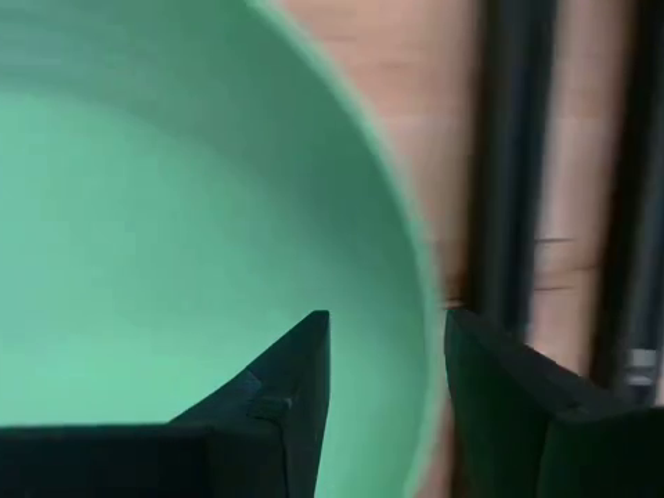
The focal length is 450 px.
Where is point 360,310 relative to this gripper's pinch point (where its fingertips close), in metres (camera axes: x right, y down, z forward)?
(-0.003, 0.004, 0.057)

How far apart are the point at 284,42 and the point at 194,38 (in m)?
0.028

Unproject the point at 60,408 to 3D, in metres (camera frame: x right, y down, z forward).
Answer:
(-0.098, 0.058, 0.163)

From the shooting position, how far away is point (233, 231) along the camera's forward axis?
15.8 centimetres

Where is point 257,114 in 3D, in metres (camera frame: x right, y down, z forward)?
(-0.024, -0.045, 0.149)

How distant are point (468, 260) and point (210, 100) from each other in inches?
4.28

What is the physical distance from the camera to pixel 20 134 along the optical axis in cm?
14.3

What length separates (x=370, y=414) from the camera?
17.1cm

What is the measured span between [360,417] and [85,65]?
0.502 feet

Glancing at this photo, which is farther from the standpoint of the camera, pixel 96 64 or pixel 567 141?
pixel 567 141

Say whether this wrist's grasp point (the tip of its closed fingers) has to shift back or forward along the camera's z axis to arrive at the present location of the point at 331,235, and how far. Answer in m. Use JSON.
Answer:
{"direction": "forward", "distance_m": 0.051}

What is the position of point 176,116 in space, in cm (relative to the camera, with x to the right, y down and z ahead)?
(-5.1, -4.3, 14.7)

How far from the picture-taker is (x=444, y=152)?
16.3 cm

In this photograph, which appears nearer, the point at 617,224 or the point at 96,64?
the point at 96,64

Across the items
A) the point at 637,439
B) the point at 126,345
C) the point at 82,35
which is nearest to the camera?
the point at 637,439

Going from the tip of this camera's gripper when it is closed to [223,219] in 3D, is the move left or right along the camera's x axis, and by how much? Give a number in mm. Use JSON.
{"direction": "left", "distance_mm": 51}

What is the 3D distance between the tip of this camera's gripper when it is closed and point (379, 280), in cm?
5.5

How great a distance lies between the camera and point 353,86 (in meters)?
0.155

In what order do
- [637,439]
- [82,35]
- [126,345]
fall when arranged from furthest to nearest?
[126,345]
[82,35]
[637,439]

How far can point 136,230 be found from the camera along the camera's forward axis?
0.503ft

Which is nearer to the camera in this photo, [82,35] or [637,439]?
[637,439]

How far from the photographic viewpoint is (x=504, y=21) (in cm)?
14.4

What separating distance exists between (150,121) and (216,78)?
0.026 meters

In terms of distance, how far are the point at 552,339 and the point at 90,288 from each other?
0.580 feet

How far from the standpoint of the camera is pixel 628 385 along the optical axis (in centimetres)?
16.9

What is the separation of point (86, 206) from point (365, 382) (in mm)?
116

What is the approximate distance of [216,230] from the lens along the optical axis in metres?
0.157
